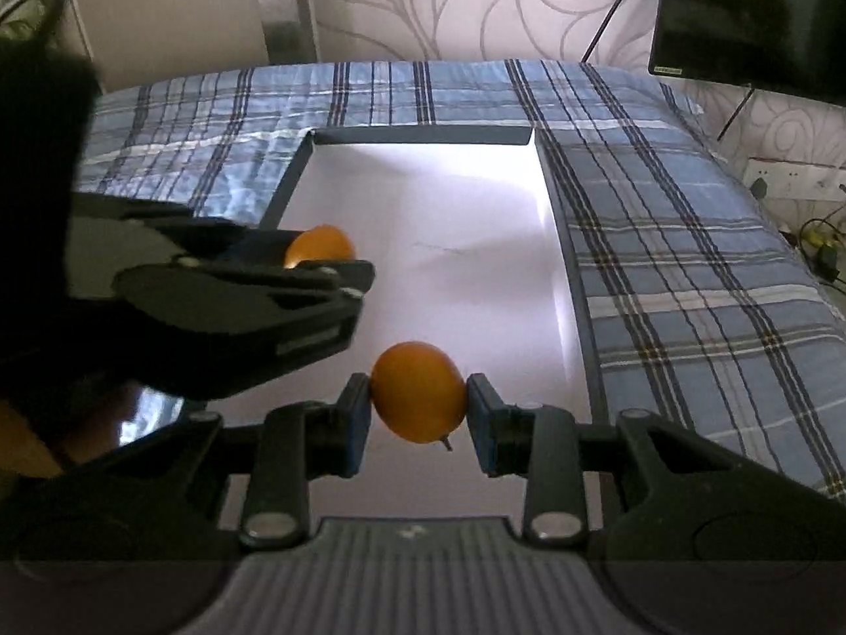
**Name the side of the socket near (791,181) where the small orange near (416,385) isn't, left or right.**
Right

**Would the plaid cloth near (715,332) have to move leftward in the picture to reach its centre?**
Yes

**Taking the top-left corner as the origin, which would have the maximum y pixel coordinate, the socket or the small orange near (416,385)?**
The small orange

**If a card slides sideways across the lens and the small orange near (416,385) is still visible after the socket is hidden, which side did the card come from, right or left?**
Right

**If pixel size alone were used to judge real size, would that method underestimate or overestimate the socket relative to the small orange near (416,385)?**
Underestimate

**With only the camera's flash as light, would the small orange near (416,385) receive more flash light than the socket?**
Yes

